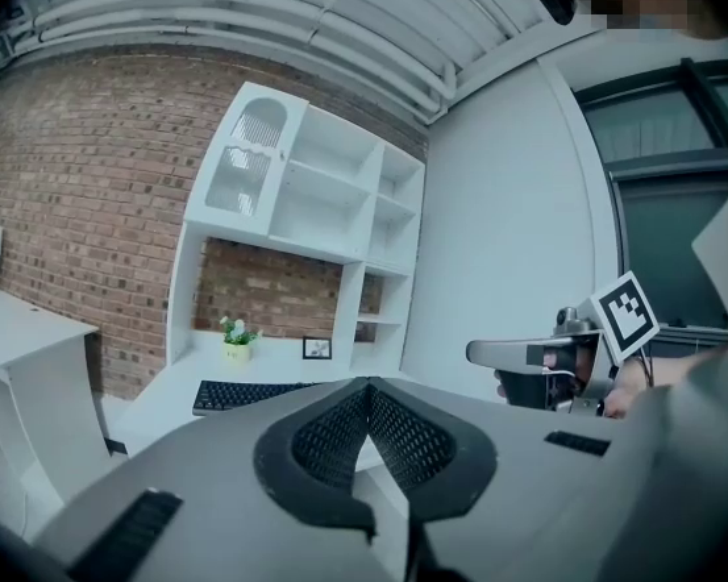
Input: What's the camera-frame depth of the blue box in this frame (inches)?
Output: This photo doesn't show any blue box.
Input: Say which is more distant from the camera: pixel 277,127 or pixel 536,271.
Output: Pixel 536,271.
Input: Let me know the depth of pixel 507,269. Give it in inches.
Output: 35.2 in.
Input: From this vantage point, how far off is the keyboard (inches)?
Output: 18.8 in.
